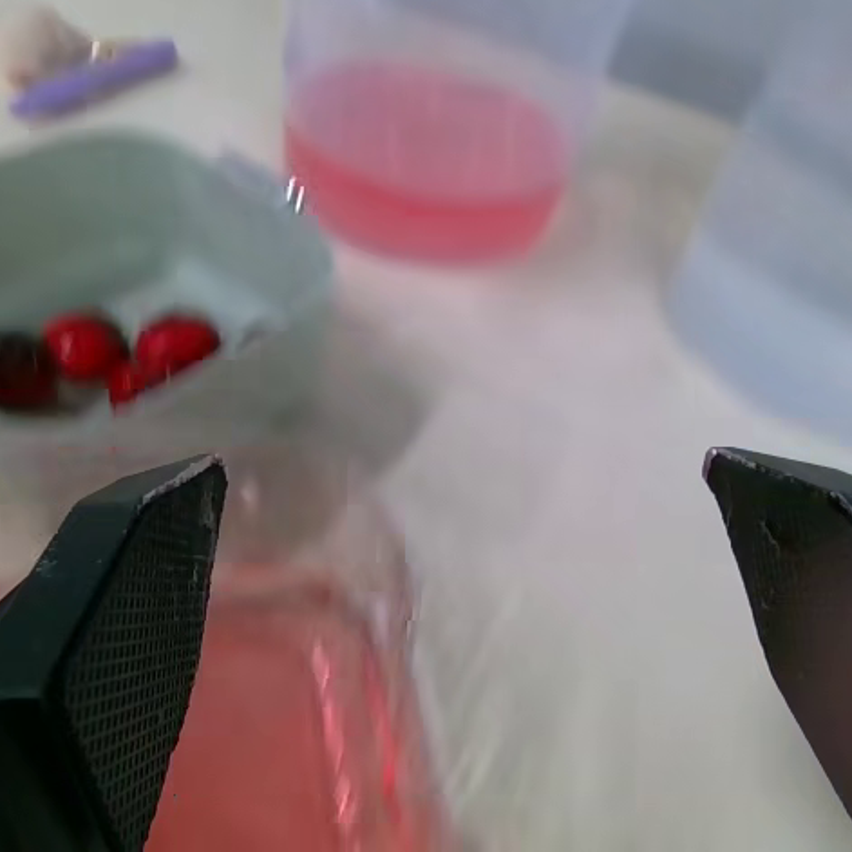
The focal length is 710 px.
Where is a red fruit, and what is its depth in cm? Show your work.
Position in the image: (85, 344)
Endpoints: (56, 360), (118, 329)
Span in pixels = √((118 - 56)² + (360 - 329)²) = 69 px
Physical span ≈ 2.8 cm
Depth = focal length · physical span / span in pixels = 710 · 2.8 / 69 = 28.8 cm
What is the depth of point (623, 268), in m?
0.40
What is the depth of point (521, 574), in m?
0.26
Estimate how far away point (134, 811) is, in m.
0.07
